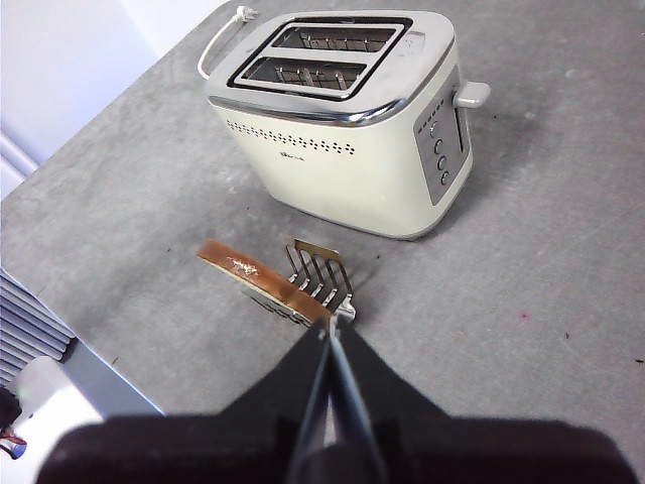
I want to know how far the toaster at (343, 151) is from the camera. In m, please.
About 0.398 metres
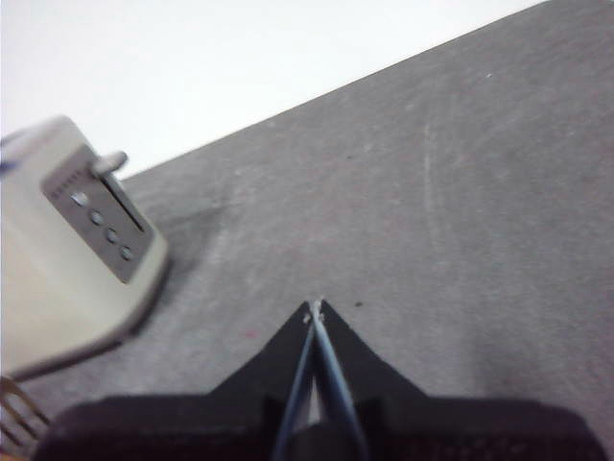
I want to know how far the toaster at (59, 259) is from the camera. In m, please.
About 0.340 metres
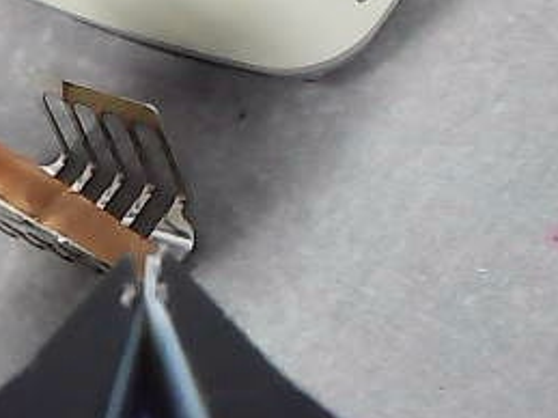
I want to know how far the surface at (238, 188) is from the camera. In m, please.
About 0.467 metres
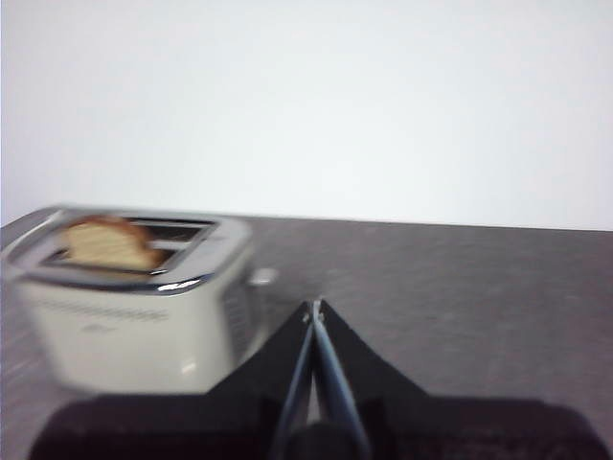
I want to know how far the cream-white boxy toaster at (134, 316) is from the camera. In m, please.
About 0.435 metres
